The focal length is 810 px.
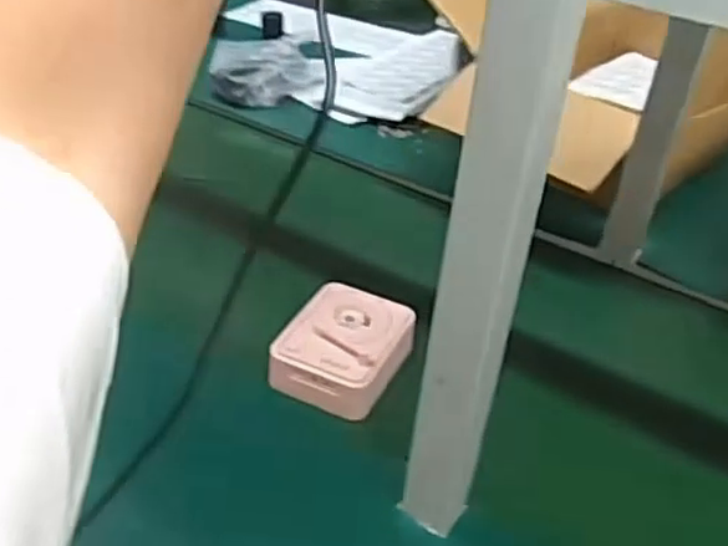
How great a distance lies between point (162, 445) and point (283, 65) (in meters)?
0.632

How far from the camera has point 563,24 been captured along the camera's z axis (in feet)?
1.292

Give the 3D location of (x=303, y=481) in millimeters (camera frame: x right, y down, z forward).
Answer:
(-54, 185, 719)

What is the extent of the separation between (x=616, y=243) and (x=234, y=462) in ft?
1.579

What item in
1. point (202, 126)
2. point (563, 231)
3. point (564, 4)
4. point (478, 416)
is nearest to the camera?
point (564, 4)

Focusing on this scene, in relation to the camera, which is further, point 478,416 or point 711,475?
point 711,475

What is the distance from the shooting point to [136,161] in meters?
0.235

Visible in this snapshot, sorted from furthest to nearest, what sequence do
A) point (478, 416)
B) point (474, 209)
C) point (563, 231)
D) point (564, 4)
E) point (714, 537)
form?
1. point (563, 231)
2. point (714, 537)
3. point (478, 416)
4. point (474, 209)
5. point (564, 4)

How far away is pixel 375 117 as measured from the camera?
1107 millimetres

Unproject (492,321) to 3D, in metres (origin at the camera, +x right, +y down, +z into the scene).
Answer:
(0.077, 0.029, 0.489)

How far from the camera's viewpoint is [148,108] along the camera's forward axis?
0.780ft

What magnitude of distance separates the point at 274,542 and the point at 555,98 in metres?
0.463

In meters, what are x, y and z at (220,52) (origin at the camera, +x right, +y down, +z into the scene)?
(-0.202, -0.311, 1.138)

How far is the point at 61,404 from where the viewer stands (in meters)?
0.180

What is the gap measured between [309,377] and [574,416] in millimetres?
244

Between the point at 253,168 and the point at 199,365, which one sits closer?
the point at 199,365

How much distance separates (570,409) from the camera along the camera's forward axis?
741mm

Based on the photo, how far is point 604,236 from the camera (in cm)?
90.5

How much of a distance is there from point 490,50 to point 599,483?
45.3 centimetres

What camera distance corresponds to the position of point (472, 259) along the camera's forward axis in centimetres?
47.3

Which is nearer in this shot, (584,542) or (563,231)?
(584,542)

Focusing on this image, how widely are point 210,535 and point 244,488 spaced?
0.047 m

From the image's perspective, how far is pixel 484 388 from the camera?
53.5 centimetres
